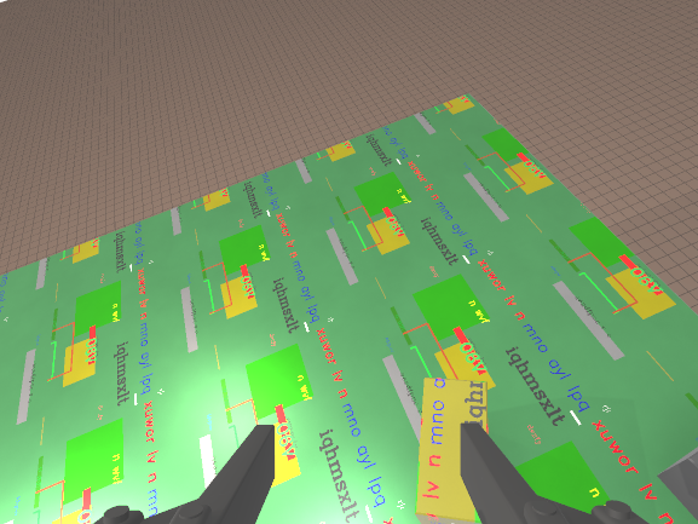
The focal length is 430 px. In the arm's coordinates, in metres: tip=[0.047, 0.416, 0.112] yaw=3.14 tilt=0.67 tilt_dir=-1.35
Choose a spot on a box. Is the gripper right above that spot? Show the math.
Box: at (444, 456)
Going straight down, the gripper lands at: (414, 517)
Gap right in the picture ≈ 0.024 m
Gap up in the picture ≈ 0.017 m
Picture right, in the arm's axes = (cos(yaw), sin(yaw)) = (cos(3.14), sin(3.14)) = (-1.000, 0.002)
Picture up, in the arm's axes = (-sin(yaw), cos(yaw)) = (-0.002, -1.000)
Move = gap right × picture right + gap up × picture up = 0.024 × (-1.000, 0.002) + 0.017 × (-0.002, -1.000) = (-0.024, -0.017) m
Goal = tip + move = (0.047, 0.416) + (-0.024, -0.017) = (0.023, 0.399) m
Length of the move = √((-0.024)² + (-0.017)²) = 0.029 m
Lined up (within 0.02 m)? 0.029 ≥ 0.02, so no
